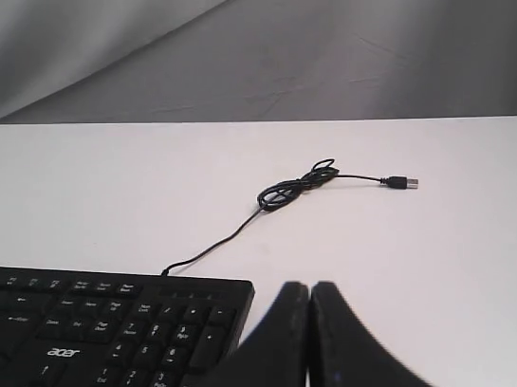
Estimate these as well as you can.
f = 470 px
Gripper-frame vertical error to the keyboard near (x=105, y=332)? down: 12.2 cm
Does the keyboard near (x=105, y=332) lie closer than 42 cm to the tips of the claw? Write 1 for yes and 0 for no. 1
